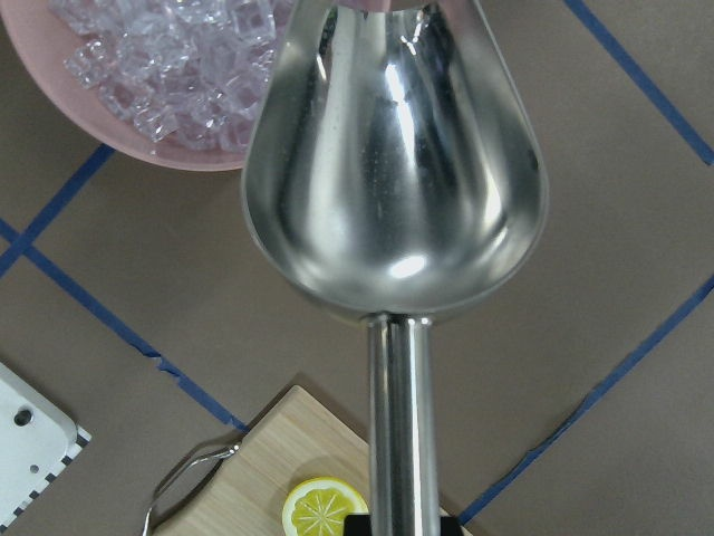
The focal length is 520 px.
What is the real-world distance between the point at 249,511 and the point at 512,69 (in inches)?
15.09

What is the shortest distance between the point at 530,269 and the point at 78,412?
1.185 feet

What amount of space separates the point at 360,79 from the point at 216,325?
0.31 meters

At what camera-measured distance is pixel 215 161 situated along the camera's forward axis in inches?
11.15

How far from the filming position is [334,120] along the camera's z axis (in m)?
0.11

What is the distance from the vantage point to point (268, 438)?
38.6cm

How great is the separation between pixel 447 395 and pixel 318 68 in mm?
336

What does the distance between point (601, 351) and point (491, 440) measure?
11.3cm

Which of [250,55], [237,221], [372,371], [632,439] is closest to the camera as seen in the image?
[372,371]

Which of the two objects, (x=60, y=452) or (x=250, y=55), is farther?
(x=60, y=452)

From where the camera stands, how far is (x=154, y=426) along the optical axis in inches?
15.60

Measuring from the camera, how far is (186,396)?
0.39 metres

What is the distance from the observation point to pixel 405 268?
0.351 feet

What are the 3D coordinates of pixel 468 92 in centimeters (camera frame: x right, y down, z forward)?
(2.4, -3.9, 11.4)

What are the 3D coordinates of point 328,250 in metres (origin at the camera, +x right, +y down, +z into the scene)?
(-0.006, -0.003, 0.110)

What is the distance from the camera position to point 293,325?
1.283 feet

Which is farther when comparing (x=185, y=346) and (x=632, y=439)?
(x=632, y=439)

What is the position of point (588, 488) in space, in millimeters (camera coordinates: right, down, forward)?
(191, 184, 427)

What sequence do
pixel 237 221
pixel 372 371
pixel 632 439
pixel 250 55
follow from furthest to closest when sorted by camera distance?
pixel 632 439
pixel 237 221
pixel 250 55
pixel 372 371

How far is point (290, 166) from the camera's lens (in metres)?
0.12

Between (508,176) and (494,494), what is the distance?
1.238 ft

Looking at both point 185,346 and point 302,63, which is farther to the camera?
point 185,346

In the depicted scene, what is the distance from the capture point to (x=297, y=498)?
38.0 cm
